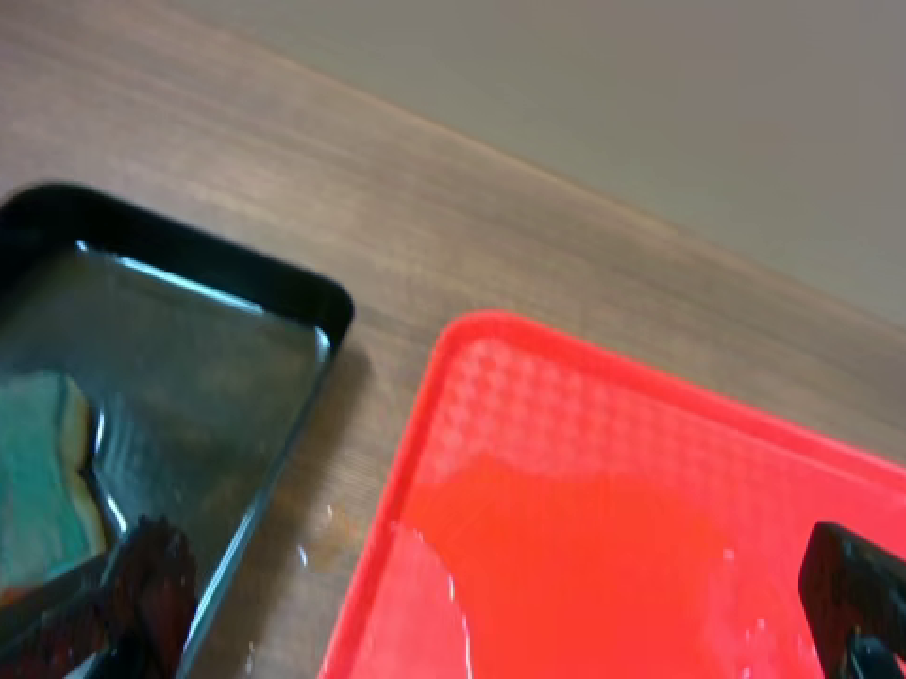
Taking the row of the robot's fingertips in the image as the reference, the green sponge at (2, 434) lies above it.
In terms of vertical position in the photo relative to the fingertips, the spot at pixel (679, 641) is further down.
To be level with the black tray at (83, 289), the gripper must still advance 0.242 metres.
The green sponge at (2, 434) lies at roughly 0.253 metres from the camera.
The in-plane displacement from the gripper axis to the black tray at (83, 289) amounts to 0.228 metres to the left and 0.050 metres down.
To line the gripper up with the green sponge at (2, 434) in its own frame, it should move 0.206 metres to the left and 0.075 metres down.
